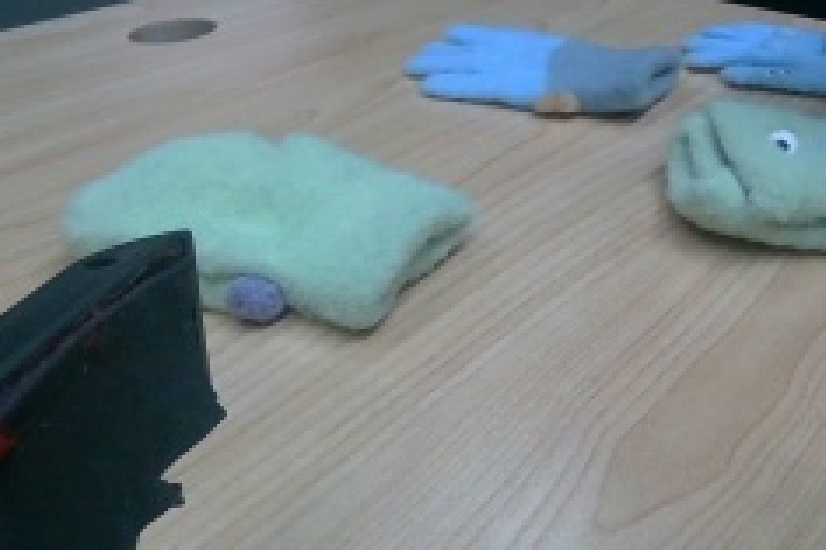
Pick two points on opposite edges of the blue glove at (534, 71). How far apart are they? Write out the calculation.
Real span ≈ 12.6 cm
Opposite edges: (415, 57), (669, 88)
Apparent span = √((669 − 415)² + (88 − 57)²) = 256 px
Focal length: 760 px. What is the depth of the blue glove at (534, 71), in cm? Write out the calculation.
Distance from the camera = focal length × real span ÷ apparent span = 760 × 12.6 ÷ 256 = 37.4 cm
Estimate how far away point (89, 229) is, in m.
0.218
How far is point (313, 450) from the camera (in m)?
0.172
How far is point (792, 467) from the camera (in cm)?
16.6
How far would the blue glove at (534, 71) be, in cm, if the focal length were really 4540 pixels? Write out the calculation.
Distance from the camera = focal length × real span ÷ apparent span = 4540 × 12.6 ÷ 256 = 223.5 cm
